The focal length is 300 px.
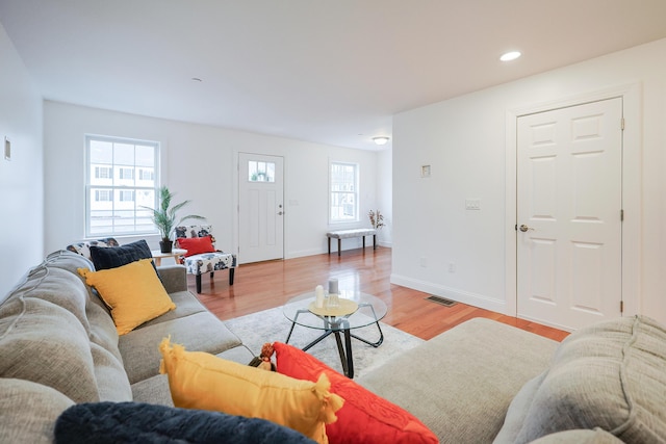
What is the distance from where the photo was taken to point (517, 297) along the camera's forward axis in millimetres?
3129

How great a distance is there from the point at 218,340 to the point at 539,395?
57.0 inches

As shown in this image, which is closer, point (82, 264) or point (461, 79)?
point (82, 264)

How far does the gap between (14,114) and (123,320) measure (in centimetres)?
215

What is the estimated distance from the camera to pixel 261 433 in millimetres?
439

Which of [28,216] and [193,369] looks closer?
[193,369]

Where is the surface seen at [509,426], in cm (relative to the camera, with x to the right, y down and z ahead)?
(47, 54, 80)

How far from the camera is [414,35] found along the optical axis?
2281 millimetres

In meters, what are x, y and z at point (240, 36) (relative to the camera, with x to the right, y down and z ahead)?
(-0.70, -1.41, 2.31)

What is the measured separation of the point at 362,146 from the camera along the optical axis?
22.6ft

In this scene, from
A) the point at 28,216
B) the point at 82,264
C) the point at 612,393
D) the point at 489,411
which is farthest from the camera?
the point at 28,216

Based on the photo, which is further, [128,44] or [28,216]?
[28,216]

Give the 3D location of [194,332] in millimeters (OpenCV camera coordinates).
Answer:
(-776, 616, 1697)

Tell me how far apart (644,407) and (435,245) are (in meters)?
3.39

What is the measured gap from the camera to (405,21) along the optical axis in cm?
210

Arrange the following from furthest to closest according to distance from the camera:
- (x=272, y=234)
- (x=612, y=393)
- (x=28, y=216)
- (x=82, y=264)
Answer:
(x=272, y=234) → (x=28, y=216) → (x=82, y=264) → (x=612, y=393)

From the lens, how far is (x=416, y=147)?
3957 mm

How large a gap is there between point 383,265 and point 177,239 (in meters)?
3.41

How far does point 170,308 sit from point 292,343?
993 millimetres

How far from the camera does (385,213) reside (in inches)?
303

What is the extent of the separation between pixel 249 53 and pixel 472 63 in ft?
6.44

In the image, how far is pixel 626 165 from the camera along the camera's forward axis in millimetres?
2471

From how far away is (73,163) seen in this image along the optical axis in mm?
4020
